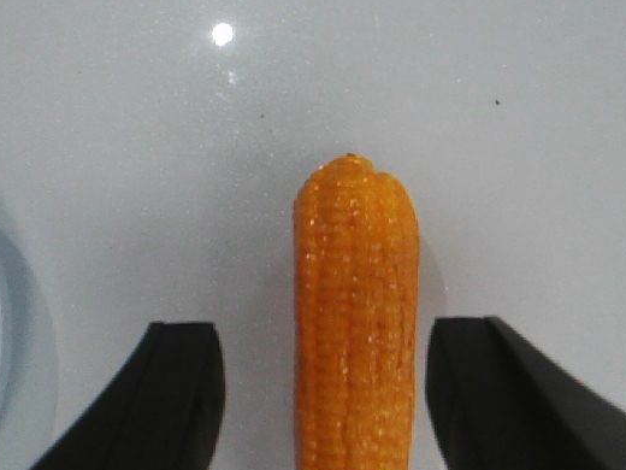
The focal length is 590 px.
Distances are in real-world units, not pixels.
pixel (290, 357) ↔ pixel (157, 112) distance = 12.2 centimeters
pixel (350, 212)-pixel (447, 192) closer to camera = pixel (350, 212)
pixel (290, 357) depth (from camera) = 24.0 centimeters
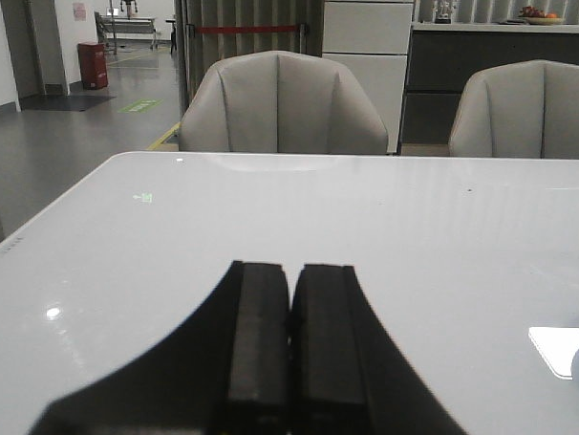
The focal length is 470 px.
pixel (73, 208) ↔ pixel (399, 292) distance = 46.4 centimeters
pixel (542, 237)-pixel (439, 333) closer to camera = pixel (439, 333)
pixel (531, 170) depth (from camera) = 85.1 centimeters
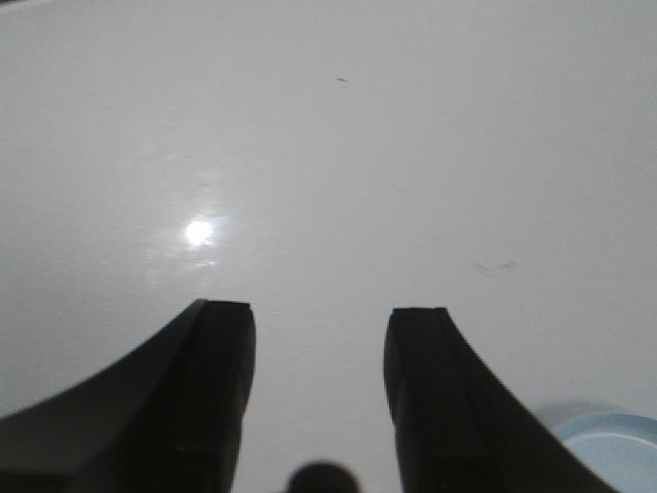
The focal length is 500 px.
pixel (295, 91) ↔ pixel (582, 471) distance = 44.3 centimeters
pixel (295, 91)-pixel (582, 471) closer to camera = pixel (582, 471)
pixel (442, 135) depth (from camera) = 45.7 centimeters
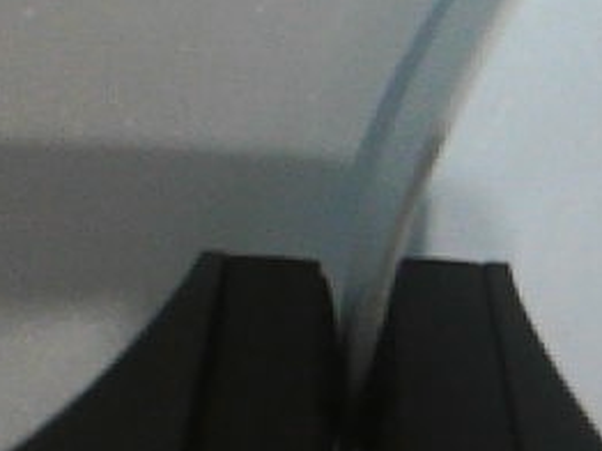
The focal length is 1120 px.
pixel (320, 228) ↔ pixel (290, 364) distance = 3.7 centimeters
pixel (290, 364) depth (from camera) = 9.7 centimeters
